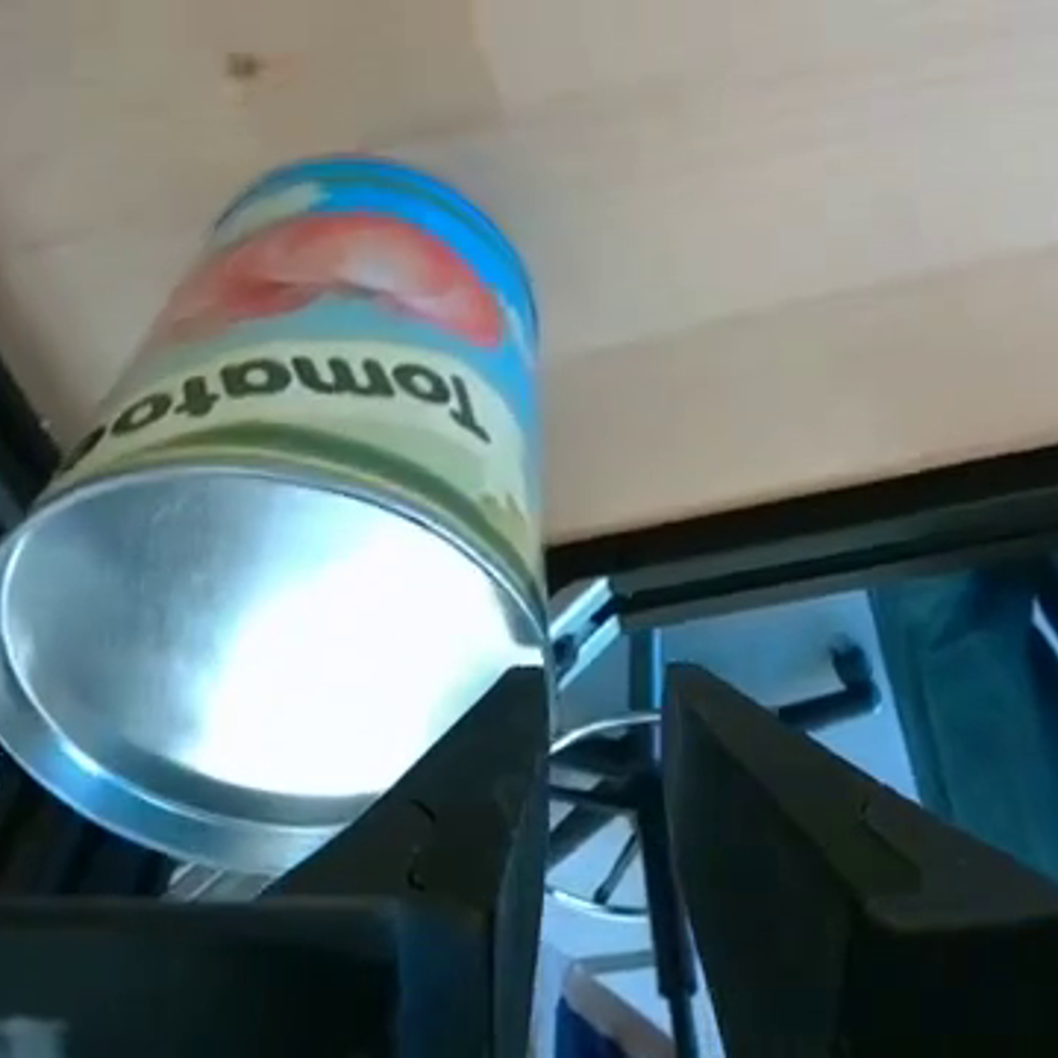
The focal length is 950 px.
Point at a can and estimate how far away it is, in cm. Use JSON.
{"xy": [257, 603], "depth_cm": 11.7}
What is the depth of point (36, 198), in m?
0.177
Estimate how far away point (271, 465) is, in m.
0.101
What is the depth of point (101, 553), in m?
0.110
